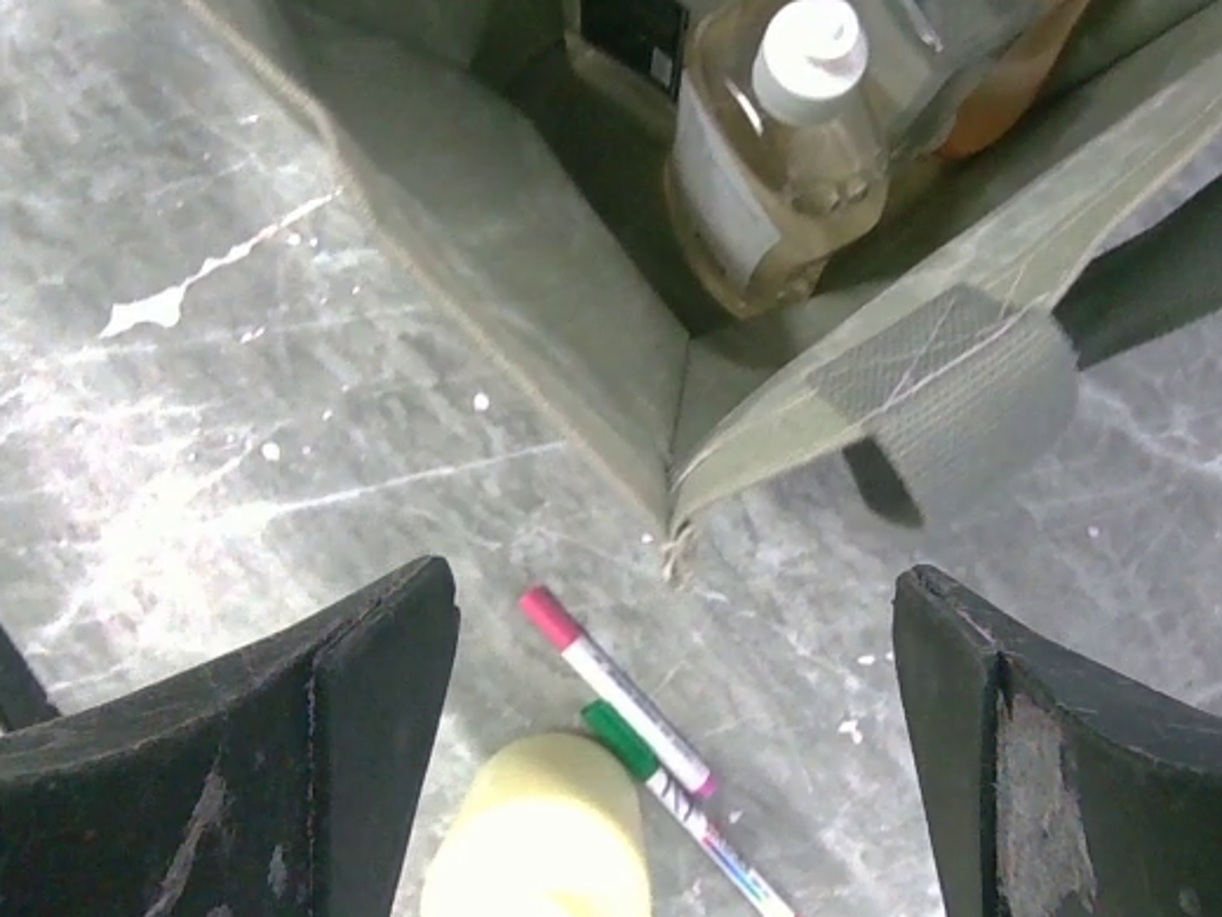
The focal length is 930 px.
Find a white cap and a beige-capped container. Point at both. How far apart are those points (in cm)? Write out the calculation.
White cap: at (811, 62), depth ≈ 25.8 cm
Beige-capped container: at (539, 889), depth ≈ 29.2 cm
Difference in the image plane ≈ 26.1 cm
Depth difference = 29.2 - 25.8 = 3.4 cm
Total distance = √(difference in the image plane² + depth difference²) = √(26.1² + 3.4²) = 26.3 cm
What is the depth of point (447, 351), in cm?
42.2
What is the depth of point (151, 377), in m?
0.41
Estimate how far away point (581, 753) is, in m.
0.39
